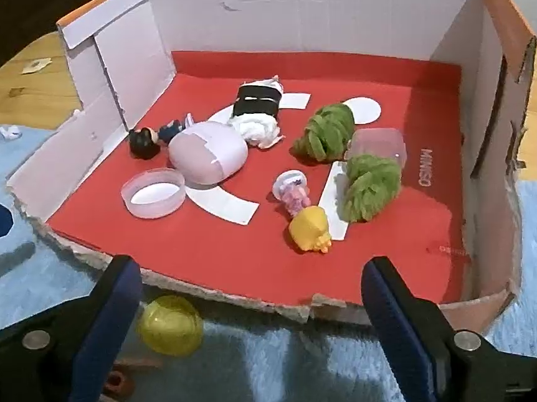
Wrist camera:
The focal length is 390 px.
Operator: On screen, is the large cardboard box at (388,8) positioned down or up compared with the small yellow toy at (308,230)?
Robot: up
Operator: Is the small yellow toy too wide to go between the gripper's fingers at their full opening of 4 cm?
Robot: no
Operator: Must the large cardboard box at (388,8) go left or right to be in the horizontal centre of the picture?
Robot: left
